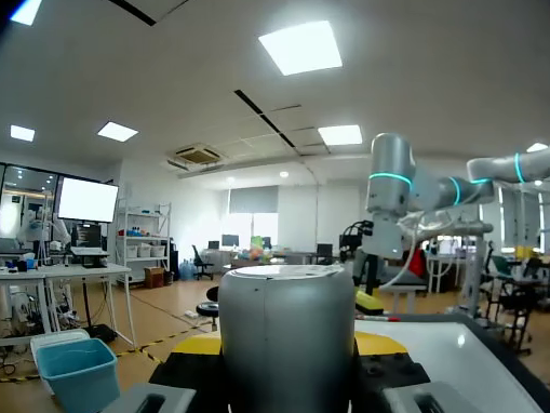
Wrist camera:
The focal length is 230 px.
Q1. Which of point column 211, row 186 or point column 436, row 134 is the shorter distance from the camera?
A1. Point column 436, row 134

Q2. Checking: how far is point column 228, row 205 from my camera right now?
A2. Around 591 cm

Q3. Find the depth of point column 152, row 150.
A3. Around 385 cm

Q4. Quick one: depth of point column 254, row 108?
A4. Around 270 cm

Q5. Does point column 165, row 130 lie farther from the camera than point column 136, row 195? Return a boolean.
A5. False

Q6. What's the 3D distance point column 136, row 195 to point column 436, row 134?
A6. Around 562 cm

Q7. In three-dimensional space, how far apart are point column 254, row 108 and point column 165, row 130?
A7. Around 150 cm

Q8. Please give distance of point column 211, row 186 from point column 228, row 205.
A8. Around 70 cm

